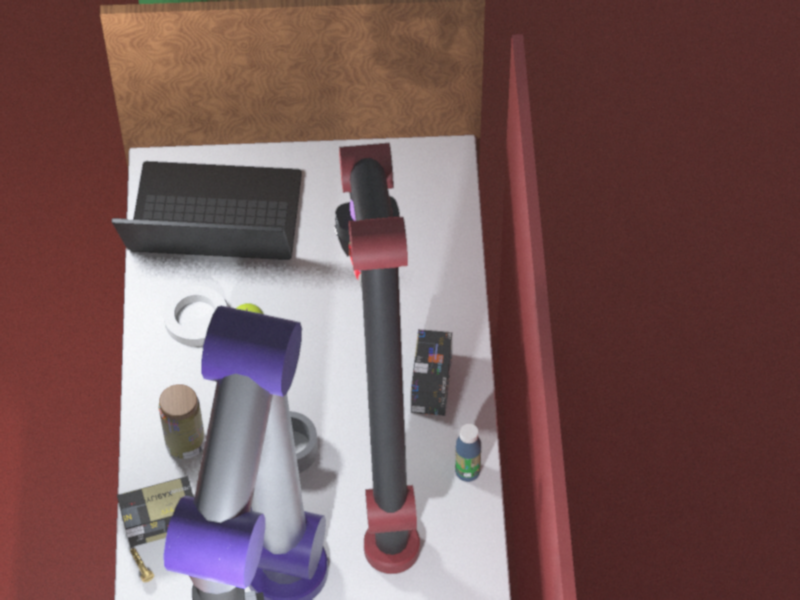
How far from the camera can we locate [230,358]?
3.073 metres

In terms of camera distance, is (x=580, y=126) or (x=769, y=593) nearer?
(x=769, y=593)

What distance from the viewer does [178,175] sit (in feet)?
13.804

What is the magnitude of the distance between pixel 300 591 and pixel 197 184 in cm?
88.2

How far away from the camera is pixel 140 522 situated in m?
3.732

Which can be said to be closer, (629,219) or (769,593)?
(769,593)

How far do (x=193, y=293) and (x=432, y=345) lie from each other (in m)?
0.455

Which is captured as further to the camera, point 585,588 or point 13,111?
point 13,111

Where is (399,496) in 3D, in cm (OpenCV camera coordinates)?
(-0.1, 31.5, 360.1)

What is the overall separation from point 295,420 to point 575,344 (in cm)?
112.2

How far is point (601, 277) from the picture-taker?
494.0cm

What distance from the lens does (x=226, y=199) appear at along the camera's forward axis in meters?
4.174

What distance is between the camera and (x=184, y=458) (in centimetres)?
387.2

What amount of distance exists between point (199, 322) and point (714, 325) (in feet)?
4.366

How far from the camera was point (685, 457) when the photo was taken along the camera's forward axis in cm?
468.3

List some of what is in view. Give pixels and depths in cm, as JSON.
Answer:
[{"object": "bottle", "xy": [468, 454], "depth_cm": 377.2}, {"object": "jar", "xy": [181, 421], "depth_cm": 377.5}]

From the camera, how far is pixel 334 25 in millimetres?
3992

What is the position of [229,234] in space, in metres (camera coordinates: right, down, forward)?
(-0.300, -0.115, 3.964)
